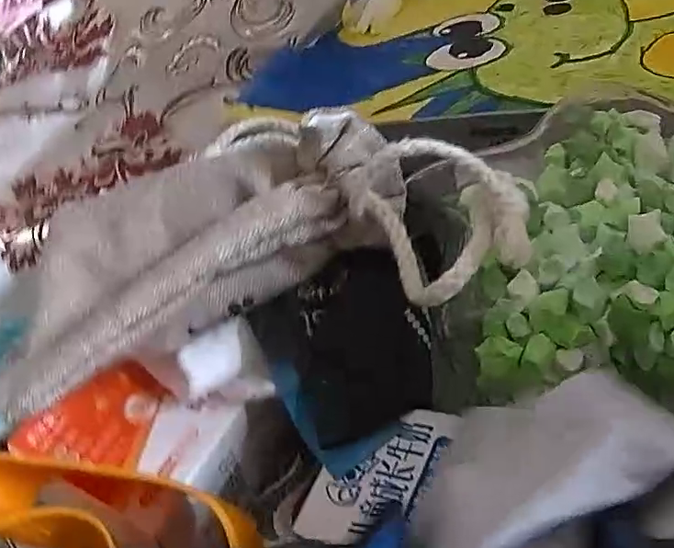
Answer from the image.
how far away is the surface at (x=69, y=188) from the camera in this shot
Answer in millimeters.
Estimated at 461 millimeters.
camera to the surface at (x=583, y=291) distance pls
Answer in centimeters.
19.6 centimeters or so.
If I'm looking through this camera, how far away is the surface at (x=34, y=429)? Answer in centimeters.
Looks like 22.9 centimeters.
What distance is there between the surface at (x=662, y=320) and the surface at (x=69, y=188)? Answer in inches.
It's about 16.1 inches.
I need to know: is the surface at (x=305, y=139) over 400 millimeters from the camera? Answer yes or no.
No
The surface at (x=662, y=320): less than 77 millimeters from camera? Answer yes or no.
No
